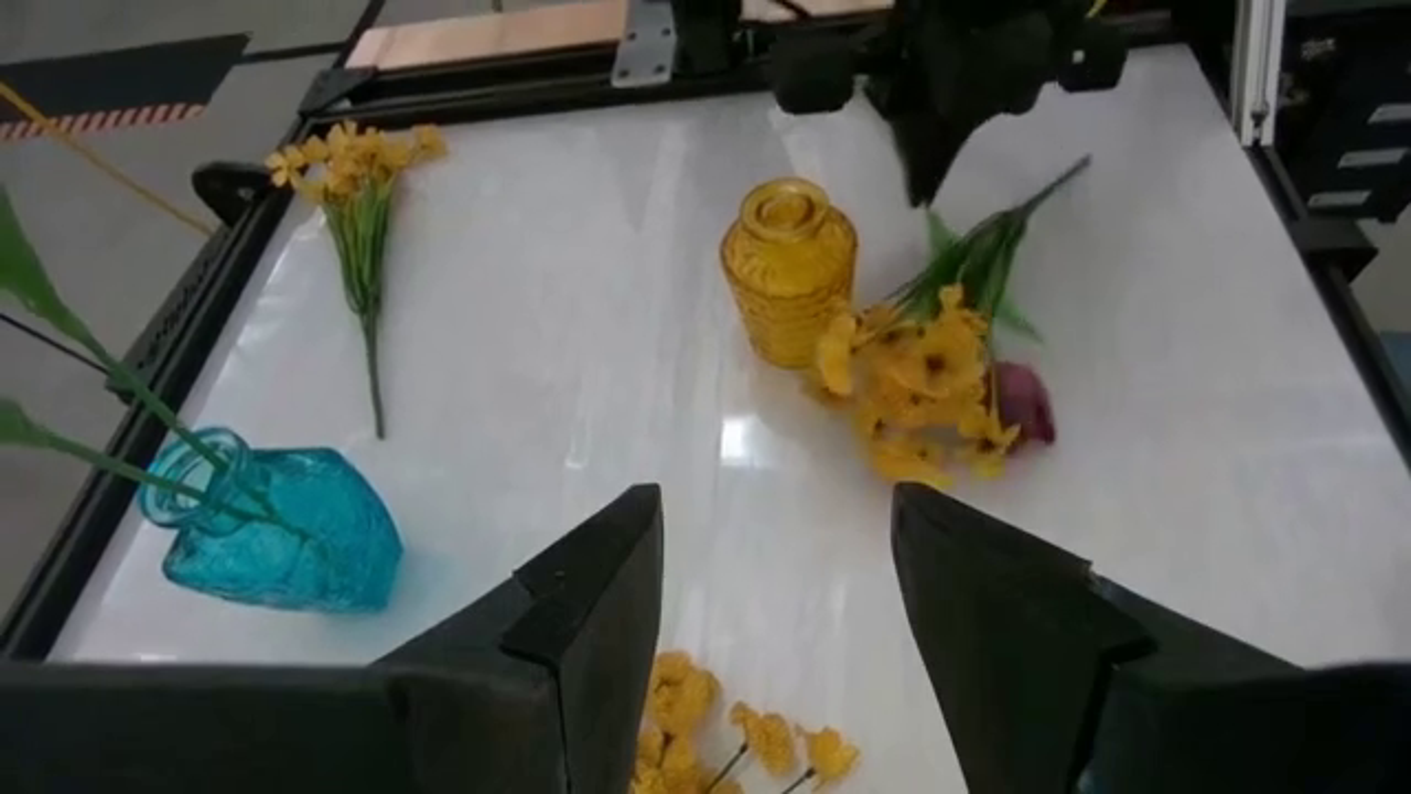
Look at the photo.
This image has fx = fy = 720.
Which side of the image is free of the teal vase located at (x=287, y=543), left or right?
right
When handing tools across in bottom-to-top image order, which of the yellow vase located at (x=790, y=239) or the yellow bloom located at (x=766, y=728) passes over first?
the yellow bloom
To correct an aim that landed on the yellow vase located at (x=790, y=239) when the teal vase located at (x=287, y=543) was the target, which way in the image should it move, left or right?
left
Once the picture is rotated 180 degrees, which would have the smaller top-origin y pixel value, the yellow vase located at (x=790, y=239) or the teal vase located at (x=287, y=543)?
the teal vase
